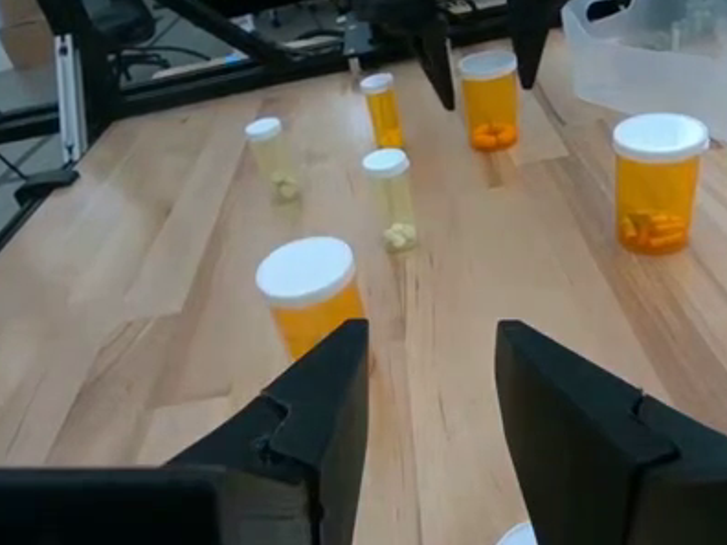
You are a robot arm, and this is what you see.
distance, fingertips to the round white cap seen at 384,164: 25 centimeters
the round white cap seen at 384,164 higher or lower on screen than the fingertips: higher
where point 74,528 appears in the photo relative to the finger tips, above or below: below
